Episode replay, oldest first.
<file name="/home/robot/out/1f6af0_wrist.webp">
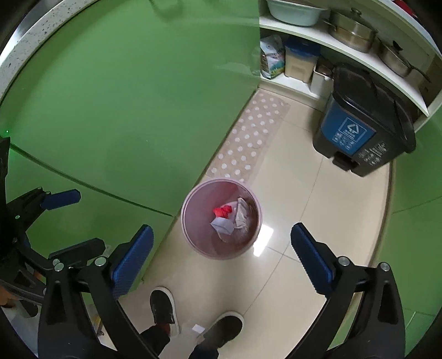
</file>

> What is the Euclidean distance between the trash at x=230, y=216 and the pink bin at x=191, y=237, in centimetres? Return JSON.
{"value_cm": 18.9}
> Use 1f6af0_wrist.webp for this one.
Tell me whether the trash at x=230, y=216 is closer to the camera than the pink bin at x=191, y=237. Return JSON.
{"value": false}
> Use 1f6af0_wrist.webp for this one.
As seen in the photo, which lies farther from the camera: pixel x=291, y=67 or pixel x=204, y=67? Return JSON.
{"value": "pixel x=291, y=67"}
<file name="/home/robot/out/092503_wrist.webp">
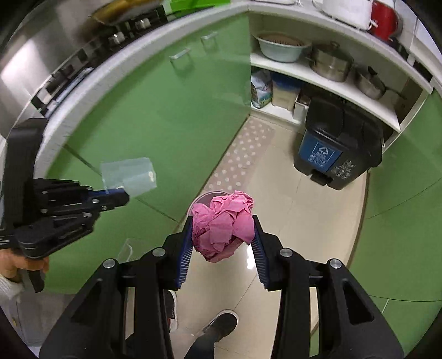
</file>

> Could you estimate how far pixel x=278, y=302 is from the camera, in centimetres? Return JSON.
{"value_cm": 63.6}
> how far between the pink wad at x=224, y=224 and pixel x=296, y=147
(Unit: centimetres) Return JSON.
{"value_cm": 102.6}
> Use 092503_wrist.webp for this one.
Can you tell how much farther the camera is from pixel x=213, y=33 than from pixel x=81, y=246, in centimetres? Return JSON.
{"value_cm": 9.4}
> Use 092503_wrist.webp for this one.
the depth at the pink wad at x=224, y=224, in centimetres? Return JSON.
{"value_cm": 10.9}
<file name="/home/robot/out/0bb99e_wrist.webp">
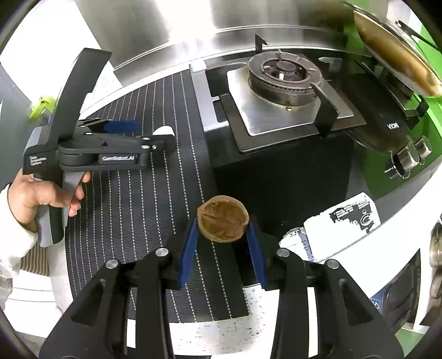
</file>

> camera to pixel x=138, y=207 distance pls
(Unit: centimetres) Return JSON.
{"value_cm": 20.3}
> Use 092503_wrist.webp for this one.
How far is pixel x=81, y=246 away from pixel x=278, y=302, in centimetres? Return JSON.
{"value_cm": 84.4}
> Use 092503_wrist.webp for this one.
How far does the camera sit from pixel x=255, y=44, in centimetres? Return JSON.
{"value_cm": 75.5}
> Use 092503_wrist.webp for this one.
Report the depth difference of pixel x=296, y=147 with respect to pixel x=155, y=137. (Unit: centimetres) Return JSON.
{"value_cm": 55.2}
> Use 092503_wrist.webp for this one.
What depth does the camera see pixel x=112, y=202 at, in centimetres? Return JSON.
{"value_cm": 16.2}
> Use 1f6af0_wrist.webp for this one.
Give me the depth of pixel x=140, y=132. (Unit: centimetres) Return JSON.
{"value_cm": 32.2}
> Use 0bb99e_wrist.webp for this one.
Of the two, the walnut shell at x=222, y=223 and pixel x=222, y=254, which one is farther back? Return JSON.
{"value": "pixel x=222, y=254"}
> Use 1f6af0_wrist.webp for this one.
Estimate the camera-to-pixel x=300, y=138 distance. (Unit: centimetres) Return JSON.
{"value_cm": 76.0}
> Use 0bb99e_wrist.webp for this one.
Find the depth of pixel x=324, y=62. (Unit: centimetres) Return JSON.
{"value_cm": 19.6}
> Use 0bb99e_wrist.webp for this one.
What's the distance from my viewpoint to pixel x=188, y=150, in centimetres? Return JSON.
{"value_cm": 22.4}
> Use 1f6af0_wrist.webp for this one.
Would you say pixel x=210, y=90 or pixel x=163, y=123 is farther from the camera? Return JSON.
{"value": "pixel x=210, y=90"}
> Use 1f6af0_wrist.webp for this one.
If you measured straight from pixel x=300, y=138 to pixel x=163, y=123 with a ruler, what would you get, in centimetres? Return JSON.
{"value_cm": 65.7}
